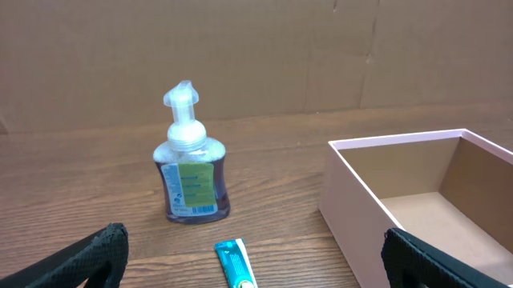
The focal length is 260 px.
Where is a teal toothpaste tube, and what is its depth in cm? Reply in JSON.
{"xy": [230, 249], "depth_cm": 28.8}
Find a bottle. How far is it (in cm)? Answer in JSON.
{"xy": [189, 155], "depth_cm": 27.9}
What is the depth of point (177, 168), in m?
0.28
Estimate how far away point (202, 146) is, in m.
0.29
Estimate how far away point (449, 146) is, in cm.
33.6
